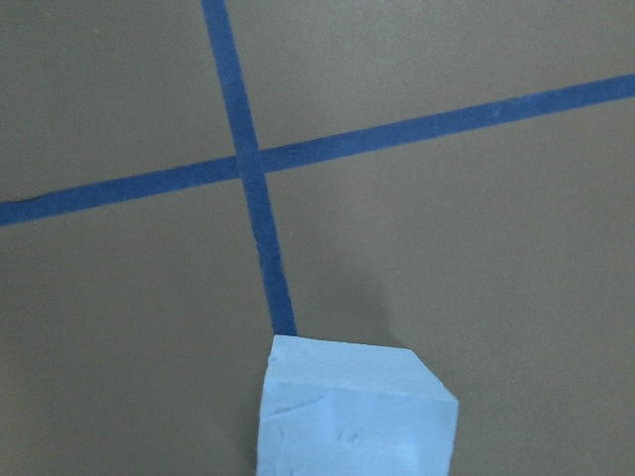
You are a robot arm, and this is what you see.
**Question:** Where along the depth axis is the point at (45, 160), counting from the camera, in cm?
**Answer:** around 19.0 cm

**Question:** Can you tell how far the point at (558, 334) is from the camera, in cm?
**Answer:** around 19.9 cm

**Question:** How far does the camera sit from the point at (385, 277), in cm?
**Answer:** around 19.6 cm

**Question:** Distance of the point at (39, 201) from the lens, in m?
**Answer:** around 0.189 m

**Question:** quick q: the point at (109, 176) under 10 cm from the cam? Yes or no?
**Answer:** no

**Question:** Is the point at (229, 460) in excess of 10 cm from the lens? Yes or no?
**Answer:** yes

